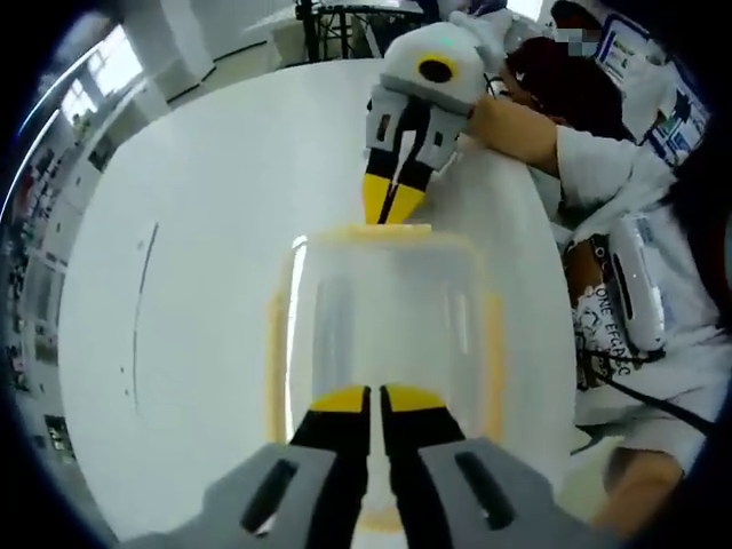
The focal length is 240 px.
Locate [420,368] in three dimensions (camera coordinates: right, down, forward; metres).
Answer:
(0.043, 0.084, 0.197)

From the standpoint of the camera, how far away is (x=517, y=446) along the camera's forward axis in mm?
162

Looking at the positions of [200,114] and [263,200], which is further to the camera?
[200,114]

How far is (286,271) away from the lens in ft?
0.755

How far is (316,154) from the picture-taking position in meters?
0.282

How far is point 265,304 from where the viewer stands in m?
0.220

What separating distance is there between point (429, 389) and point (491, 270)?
131 millimetres

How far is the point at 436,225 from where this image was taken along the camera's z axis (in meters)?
0.242

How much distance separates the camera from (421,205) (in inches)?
9.85

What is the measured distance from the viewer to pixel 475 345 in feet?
0.660

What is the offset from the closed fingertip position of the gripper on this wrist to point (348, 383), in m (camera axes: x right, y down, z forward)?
(-0.017, 0.046, 0.070)

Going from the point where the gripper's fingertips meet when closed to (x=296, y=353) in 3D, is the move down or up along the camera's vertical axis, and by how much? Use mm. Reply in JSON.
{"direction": "down", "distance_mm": 23}

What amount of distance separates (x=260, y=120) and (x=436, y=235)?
0.351 metres

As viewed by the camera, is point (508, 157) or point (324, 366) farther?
point (508, 157)

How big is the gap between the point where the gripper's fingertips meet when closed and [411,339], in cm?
9.0

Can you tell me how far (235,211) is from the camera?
259 millimetres

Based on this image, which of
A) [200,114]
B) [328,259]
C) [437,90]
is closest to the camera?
[437,90]

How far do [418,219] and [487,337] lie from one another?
13.9 centimetres

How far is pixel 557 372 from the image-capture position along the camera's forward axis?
0.184 meters

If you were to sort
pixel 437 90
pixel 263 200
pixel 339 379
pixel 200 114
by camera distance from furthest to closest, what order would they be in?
1. pixel 200 114
2. pixel 263 200
3. pixel 339 379
4. pixel 437 90

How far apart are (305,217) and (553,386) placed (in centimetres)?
32.6

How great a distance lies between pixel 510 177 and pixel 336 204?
0.230 metres

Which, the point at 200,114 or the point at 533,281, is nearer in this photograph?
the point at 533,281

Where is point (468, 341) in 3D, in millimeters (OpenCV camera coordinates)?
(89, 63, 203)

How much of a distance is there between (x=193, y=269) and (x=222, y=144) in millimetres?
228

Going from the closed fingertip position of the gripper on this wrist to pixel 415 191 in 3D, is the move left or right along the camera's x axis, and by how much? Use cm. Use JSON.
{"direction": "right", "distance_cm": 3.4}

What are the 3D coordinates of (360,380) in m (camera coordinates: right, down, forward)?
(-0.009, 0.093, 0.195)
